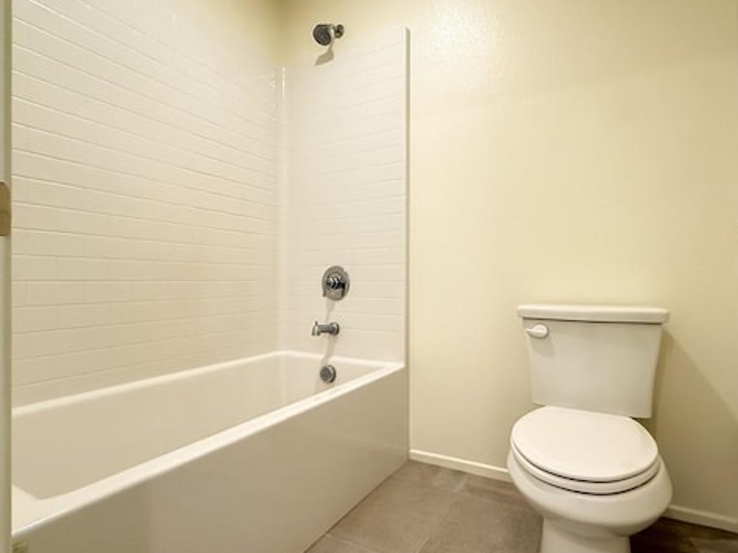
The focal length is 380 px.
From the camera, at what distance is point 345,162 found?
1957 millimetres

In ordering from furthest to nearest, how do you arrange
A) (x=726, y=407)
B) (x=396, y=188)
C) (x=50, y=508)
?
1. (x=396, y=188)
2. (x=726, y=407)
3. (x=50, y=508)

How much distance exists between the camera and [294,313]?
2139mm

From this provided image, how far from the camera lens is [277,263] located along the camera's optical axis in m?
2.15

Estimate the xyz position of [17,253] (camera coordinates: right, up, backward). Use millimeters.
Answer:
(-1067, 68, -1247)

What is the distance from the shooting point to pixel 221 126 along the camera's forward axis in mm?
1860

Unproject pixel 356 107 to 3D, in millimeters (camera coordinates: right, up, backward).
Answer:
(-50, 850, -1919)

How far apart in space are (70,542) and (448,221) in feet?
4.95

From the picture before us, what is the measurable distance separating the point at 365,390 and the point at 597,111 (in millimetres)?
1399

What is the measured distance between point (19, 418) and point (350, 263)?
1295 millimetres

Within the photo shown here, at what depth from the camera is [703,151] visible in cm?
121

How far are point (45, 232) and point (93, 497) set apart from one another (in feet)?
3.09

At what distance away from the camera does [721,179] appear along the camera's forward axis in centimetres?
118

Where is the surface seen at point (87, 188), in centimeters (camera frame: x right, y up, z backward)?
(-98, 31, -141)

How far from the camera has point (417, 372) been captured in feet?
5.80

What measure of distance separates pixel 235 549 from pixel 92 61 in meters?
1.64

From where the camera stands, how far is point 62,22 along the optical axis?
4.41ft

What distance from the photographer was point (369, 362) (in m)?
1.82

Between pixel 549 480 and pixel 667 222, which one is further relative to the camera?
pixel 667 222

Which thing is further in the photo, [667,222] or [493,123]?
[493,123]

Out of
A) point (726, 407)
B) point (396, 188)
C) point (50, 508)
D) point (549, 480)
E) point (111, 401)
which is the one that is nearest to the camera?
point (50, 508)

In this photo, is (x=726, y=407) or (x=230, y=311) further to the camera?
(x=230, y=311)

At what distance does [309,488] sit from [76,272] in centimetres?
108
